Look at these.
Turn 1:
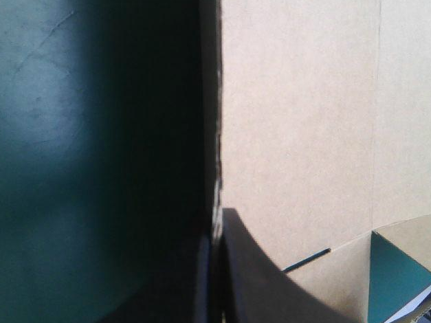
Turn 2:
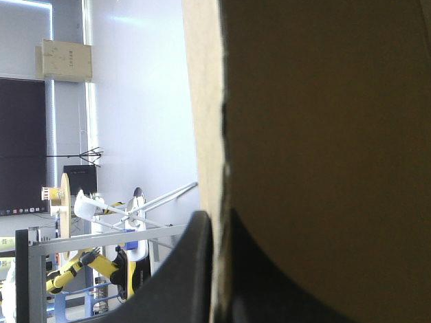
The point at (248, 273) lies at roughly 78mm from the camera.
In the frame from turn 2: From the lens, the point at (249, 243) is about 92mm away.
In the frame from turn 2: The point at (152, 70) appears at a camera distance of 2817mm.
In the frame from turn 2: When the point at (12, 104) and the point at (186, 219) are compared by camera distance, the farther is the point at (12, 104).
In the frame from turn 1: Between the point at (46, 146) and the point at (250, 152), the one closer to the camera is the point at (46, 146).
